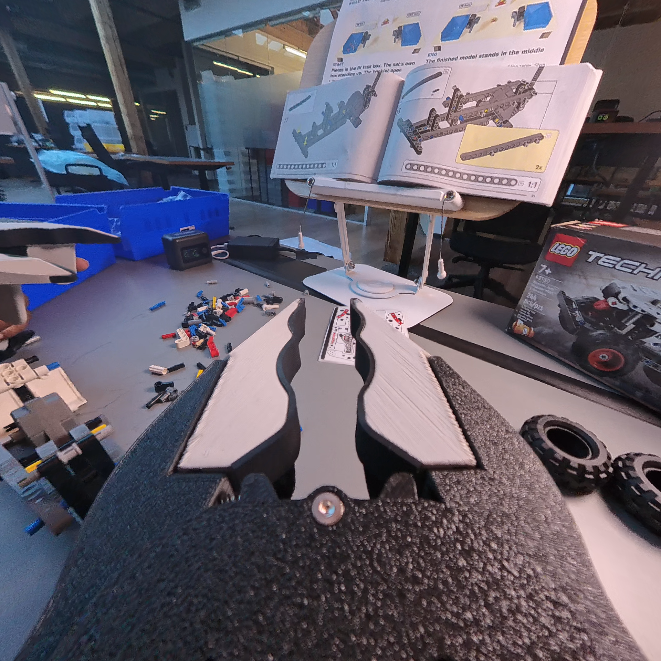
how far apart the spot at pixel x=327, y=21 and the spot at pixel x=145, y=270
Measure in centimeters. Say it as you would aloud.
four hundred ninety-seven centimetres
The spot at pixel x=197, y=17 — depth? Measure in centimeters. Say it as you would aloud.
four hundred forty centimetres
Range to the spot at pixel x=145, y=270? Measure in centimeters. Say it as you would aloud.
fifty-two centimetres
